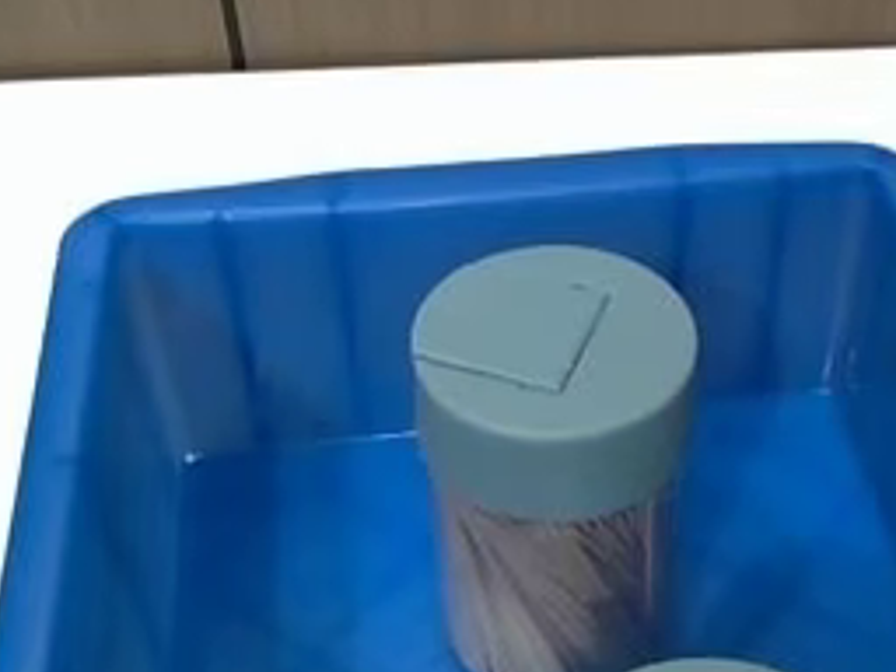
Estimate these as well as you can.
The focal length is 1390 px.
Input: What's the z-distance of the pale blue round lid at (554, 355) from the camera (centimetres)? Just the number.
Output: 22.1
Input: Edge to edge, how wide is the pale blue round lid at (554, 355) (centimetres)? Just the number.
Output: 4.3
